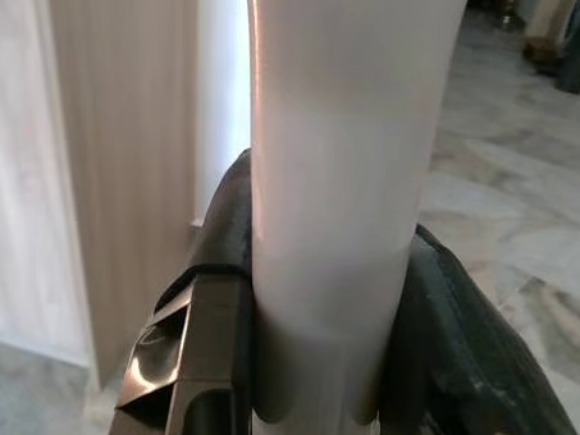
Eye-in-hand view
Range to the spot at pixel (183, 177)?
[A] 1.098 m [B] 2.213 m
A

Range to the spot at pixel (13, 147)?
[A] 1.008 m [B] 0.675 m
B

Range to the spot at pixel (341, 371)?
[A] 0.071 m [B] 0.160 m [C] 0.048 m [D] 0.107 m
A

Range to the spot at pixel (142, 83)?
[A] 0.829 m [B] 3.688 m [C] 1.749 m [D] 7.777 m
A

